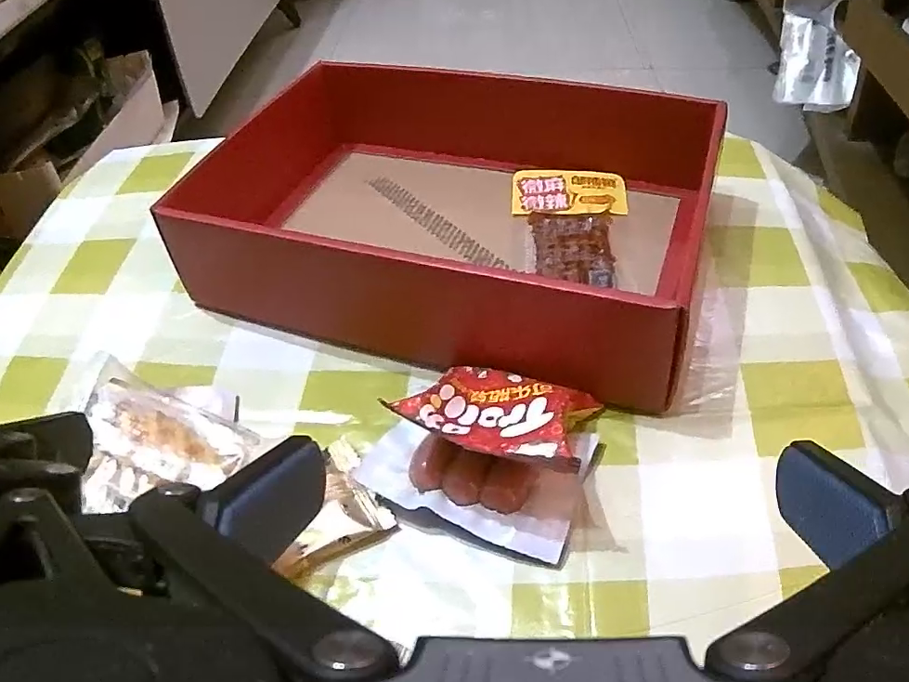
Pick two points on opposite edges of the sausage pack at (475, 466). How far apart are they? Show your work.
Actual span ≈ 9.1 cm
Edge pixels: (382, 437), (580, 500)
Span in pixels = sqrt((580 - 382)^2 + (500 - 437)^2) = 208 px
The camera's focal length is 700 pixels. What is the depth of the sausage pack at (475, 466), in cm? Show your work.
Distance = focal length * actual span / span in pixels = 700 * 9.1 / 208 = 30.6 cm
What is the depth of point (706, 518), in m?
0.28
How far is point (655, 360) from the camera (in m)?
0.29
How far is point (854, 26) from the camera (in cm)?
63.2
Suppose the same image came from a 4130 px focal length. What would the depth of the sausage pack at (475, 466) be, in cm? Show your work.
Distance = focal length * actual span / span in pixels = 4130 * 9.1 / 208 = 180.7 cm
